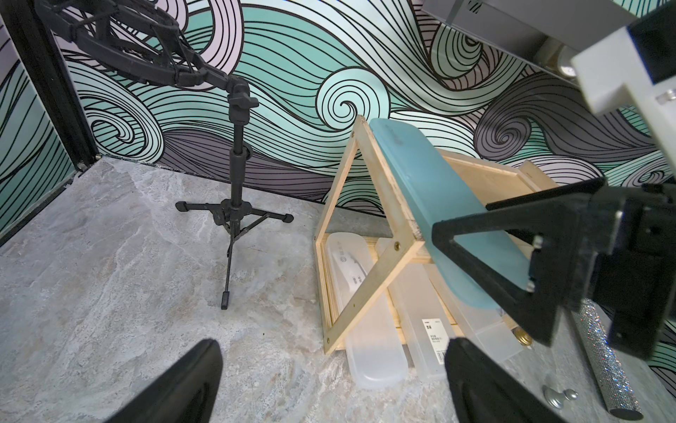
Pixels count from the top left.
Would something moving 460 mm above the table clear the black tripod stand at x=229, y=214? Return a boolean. True
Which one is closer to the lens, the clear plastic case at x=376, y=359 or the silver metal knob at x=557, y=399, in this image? The clear plastic case.
